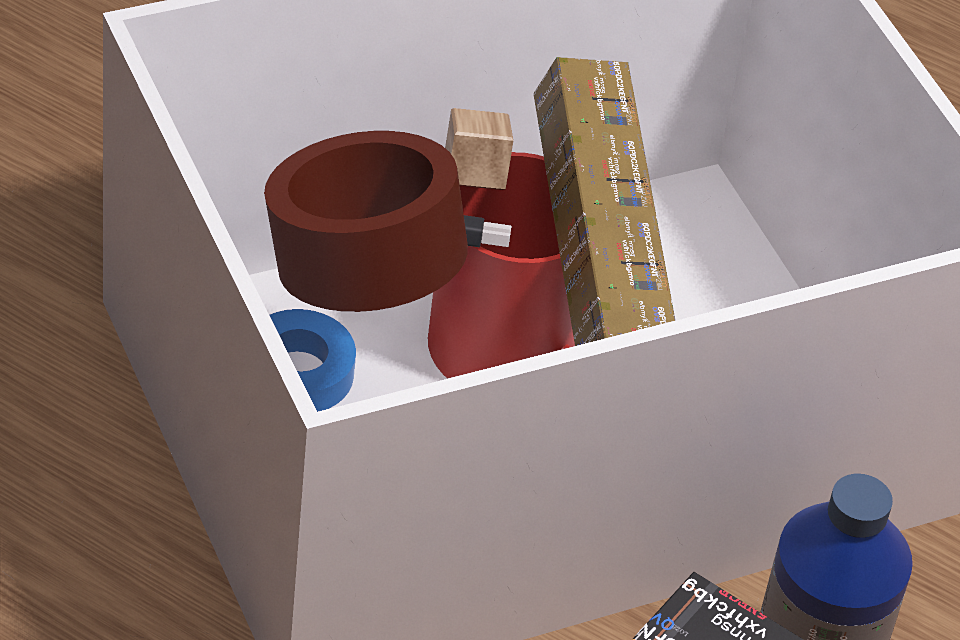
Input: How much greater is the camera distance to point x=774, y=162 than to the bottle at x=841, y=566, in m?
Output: 0.28
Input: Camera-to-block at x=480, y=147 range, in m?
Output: 1.60
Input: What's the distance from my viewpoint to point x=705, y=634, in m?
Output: 1.30
